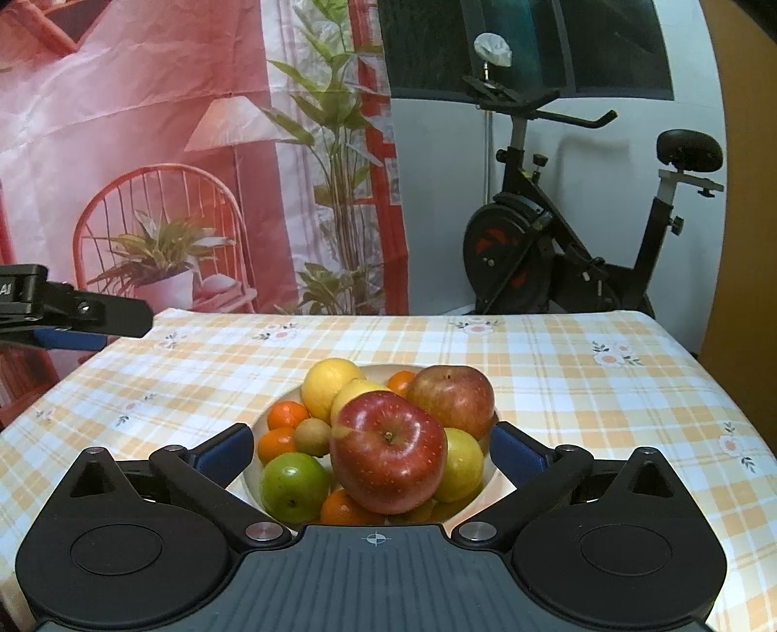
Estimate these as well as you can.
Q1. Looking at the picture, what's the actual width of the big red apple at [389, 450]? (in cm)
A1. 6.4 cm.

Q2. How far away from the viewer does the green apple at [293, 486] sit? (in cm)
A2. 19.7 cm.

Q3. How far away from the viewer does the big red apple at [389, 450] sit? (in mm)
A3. 169 mm.

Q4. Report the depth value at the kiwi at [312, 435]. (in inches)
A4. 9.0 in.

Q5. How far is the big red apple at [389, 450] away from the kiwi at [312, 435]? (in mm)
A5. 78 mm.

